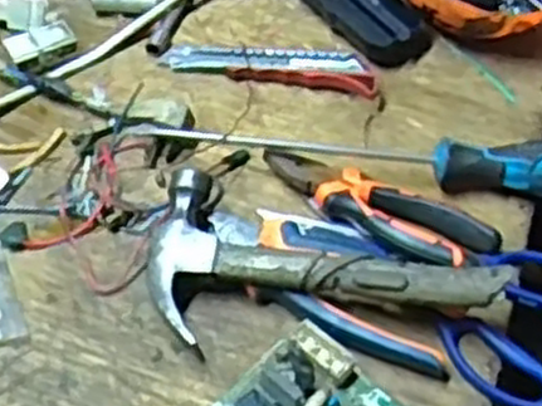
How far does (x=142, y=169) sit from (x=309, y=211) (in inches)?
4.51

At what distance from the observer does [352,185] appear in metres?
0.61

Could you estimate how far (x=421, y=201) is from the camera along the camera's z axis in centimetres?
60.3

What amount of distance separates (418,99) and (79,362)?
0.30m

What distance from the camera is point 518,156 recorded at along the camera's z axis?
2.007 ft

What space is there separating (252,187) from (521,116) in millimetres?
201

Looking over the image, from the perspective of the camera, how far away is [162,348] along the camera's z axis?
561mm

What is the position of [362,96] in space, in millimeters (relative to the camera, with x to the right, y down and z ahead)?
(65, -75, 672)

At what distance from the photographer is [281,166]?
24.68 inches

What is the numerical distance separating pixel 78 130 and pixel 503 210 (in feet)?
0.95

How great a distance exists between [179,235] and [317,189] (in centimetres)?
9.2

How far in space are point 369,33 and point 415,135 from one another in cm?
11.7

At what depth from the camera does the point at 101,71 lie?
2.295ft

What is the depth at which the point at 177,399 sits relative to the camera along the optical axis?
0.55 meters

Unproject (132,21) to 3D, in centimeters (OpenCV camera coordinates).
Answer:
(-10.3, -13.5, 71.0)

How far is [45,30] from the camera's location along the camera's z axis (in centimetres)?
70.1

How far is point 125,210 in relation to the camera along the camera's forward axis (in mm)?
618

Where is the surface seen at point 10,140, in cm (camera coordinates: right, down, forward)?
(-17.8, -4.4, 66.4)
